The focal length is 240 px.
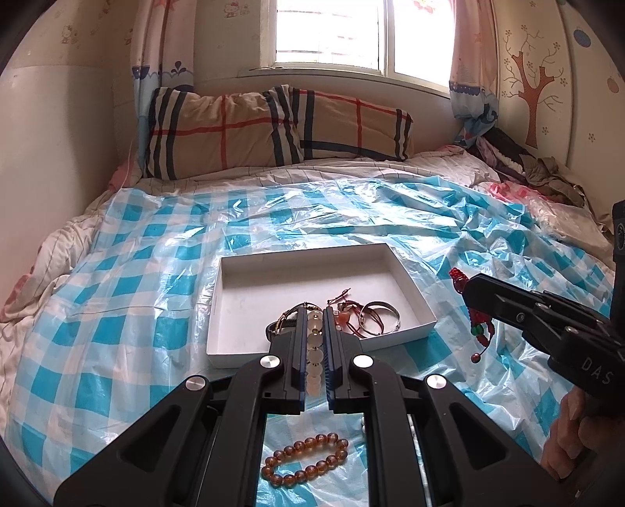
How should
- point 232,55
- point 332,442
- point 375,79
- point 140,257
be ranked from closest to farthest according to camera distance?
point 332,442 < point 140,257 < point 232,55 < point 375,79

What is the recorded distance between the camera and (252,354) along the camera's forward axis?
24.6 cm

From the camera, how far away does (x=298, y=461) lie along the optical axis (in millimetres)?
169

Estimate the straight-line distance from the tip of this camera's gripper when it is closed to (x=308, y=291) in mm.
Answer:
244

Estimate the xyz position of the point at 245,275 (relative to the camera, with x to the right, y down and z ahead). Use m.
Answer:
(-0.110, 0.037, 0.394)

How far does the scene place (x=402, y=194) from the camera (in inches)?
26.97

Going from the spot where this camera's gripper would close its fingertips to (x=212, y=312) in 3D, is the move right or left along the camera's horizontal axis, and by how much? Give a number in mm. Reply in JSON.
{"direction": "left", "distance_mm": 130}

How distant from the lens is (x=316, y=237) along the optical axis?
20.47 inches

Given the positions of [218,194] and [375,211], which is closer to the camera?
[375,211]

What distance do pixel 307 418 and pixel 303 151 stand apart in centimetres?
94.0

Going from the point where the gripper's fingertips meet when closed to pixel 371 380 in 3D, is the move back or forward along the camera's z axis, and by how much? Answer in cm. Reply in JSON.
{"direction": "back", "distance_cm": 6.1}

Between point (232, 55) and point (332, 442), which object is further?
point (232, 55)

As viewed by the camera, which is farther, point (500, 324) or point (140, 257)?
point (140, 257)

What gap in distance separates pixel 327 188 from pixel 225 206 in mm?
322

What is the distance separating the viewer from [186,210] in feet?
2.060

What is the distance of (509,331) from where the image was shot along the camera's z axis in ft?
0.885

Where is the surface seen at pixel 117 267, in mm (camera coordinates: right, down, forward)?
(-416, 28, 394)

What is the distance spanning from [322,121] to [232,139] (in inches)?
15.05

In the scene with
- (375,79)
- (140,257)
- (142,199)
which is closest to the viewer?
(140,257)

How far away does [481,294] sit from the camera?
0.362 ft

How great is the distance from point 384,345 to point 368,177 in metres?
0.676

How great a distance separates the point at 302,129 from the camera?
0.911 m

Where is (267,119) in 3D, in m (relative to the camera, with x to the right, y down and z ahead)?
(-0.168, -0.525, 0.822)

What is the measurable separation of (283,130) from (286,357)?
95.0 centimetres

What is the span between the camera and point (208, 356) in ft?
0.784

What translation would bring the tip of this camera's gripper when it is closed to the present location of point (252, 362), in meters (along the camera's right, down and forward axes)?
(-0.021, 0.004, -0.052)

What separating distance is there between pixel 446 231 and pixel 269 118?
751 mm
